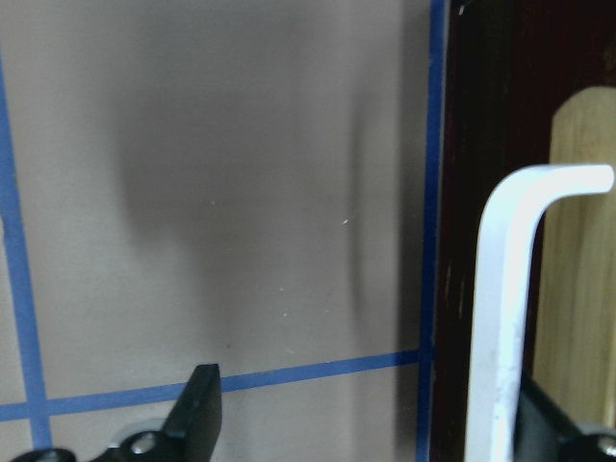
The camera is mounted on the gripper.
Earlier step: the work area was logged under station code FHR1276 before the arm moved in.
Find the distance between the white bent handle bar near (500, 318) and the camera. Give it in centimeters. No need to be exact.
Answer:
13 cm
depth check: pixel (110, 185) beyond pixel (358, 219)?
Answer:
no
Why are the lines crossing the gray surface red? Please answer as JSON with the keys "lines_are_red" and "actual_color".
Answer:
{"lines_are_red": false, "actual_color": "blue"}
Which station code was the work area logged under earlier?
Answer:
FHR1276
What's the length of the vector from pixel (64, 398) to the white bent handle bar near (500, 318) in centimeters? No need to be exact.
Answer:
23 cm
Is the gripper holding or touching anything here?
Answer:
Not clearly; a white bent bar is by the right finger
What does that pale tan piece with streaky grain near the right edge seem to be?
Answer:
A piece of light wood
